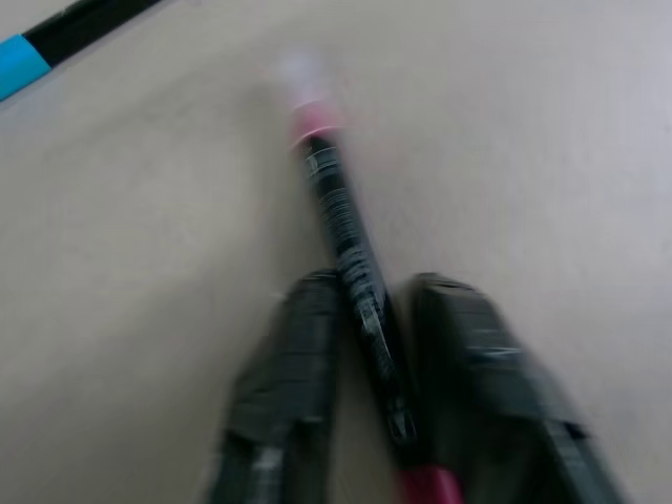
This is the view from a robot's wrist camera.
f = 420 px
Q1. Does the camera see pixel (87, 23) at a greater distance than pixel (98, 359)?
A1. yes

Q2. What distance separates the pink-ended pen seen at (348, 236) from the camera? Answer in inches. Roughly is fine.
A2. 4 in

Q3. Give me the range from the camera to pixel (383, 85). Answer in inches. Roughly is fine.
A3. 5 in

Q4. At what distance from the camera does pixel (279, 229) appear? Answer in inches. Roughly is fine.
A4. 4 in

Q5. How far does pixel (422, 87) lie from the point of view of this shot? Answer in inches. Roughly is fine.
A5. 5 in

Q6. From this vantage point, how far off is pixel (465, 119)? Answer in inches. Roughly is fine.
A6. 5 in

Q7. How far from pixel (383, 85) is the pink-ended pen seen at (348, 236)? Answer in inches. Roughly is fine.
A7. 2 in

